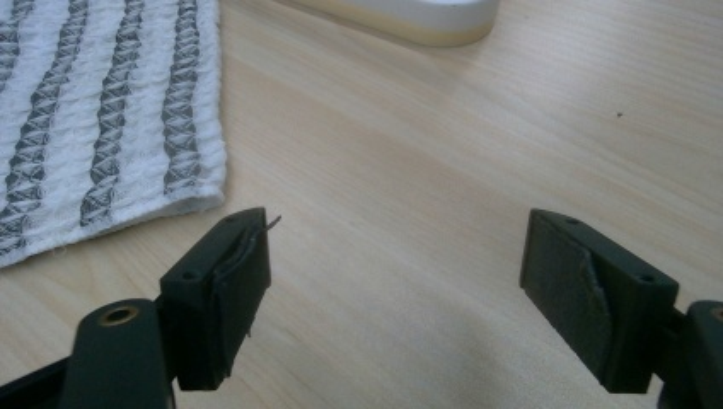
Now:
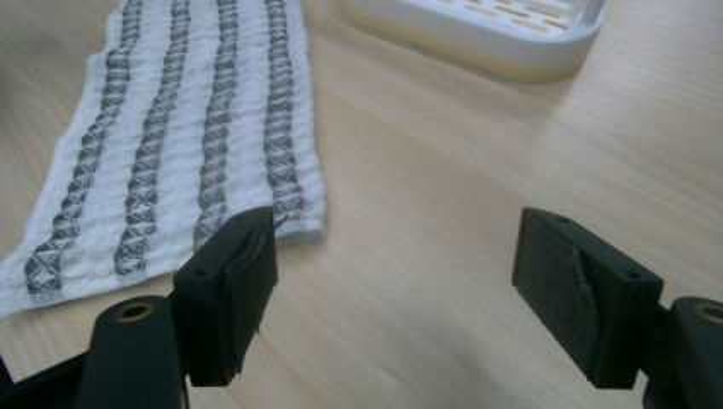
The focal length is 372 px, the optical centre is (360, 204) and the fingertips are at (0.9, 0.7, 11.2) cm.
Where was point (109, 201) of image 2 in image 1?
out of view
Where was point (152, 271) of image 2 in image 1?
[33, 249]
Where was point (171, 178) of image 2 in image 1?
[61, 152]
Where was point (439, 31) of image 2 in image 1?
out of view
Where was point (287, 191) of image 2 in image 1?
[184, 159]
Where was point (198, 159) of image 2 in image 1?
[93, 132]
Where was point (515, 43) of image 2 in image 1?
[421, 6]
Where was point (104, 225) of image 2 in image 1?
out of view
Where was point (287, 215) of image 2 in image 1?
[182, 182]
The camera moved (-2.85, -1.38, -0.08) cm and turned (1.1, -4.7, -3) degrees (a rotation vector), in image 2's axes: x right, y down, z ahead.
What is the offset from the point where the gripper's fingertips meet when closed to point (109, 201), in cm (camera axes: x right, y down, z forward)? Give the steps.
Same point in image 1: out of view, so can't triangulate
Depth by eye ≈ 17.1 cm
Right of the camera = (x − centre x) × depth / focal length = (109 − 360) × 17.1 / 372 = -11.5 cm
Down from the camera = (y − centre y) × depth / focal length = (201 − 204) × 17.1 / 372 = -0.1 cm
From the fingertips = (right, down, depth) − fingertips = (-11.5, -0.1, 17.1) − (0.9, 0.7, 11.2) = (-12.4, -0.8, 5.9) cm
Is that point where the fingertips would close? no
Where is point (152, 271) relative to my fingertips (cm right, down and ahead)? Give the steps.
Same point in image 1: (33, 249)
Lens distortion: small
With the camera's turn undone = (33, 249) rotated by (-1.1, 4.7, 3) degrees = (81, 238)
Parallax in x = 81 − 152 = -71 px
Pixels from centre = 81 − 360 = -279 px
Depth = (focal length × move right − pixels from centre × move ahead) / parallax = (372 × (-2.85) − (-279) × (-0.08)) / (-71) = (-1060.2 − 22.32) / (-71) = -1082.52 / (-71) = 15.2 cm
Right of the camera = (x − centre x) × depth / focal length = (152 − 360) × 15.2 / 372 = -8.5 cm
Down from the camera = (y − centre y) × depth / focal length = (271 − 204) × 15.2 / 372 = 2.7 cm
From the fingertips = (right, down, depth) − fingertips = (-8.5, 2.7, 15.2) − (0.9, 0.7, 11.2) = (-9.4, 2.0, 4.0) cm
Is that point where the fingertips would close? no
